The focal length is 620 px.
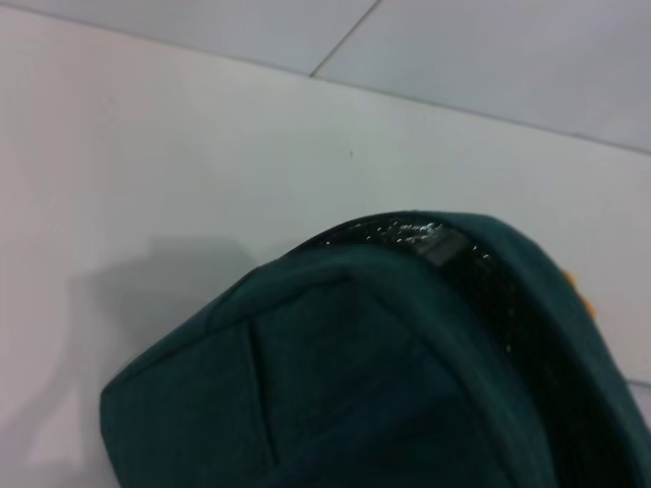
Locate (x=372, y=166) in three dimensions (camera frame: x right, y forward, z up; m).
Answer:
(0.042, 0.485, 0.063)

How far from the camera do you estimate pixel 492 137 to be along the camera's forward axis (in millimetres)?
611

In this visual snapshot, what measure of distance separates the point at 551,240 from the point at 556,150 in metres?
0.136

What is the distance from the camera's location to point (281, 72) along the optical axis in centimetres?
47.0

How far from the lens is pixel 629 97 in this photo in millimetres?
654

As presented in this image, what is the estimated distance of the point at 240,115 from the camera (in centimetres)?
42.5

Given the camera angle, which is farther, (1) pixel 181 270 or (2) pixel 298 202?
(2) pixel 298 202

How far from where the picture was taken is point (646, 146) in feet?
2.638

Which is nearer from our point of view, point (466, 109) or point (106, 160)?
point (106, 160)

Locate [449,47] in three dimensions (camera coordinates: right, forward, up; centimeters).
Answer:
(10.3, 49.5, 15.9)

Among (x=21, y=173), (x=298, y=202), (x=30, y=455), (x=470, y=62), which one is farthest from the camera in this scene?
(x=470, y=62)

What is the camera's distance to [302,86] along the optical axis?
477mm

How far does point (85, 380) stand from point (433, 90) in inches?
15.38

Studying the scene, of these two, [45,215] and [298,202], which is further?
[298,202]

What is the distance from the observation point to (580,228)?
0.637m

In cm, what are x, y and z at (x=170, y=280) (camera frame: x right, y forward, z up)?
(-8.1, 33.9, -1.8)

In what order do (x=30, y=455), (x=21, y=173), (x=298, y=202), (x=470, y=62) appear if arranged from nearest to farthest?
(x=30, y=455) → (x=21, y=173) → (x=298, y=202) → (x=470, y=62)

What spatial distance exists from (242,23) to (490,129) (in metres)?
0.300

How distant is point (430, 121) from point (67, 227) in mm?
348

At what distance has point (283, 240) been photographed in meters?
0.399

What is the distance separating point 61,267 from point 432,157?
334 millimetres

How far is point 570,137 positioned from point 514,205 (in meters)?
0.190

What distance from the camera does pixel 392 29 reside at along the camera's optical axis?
1.502 feet
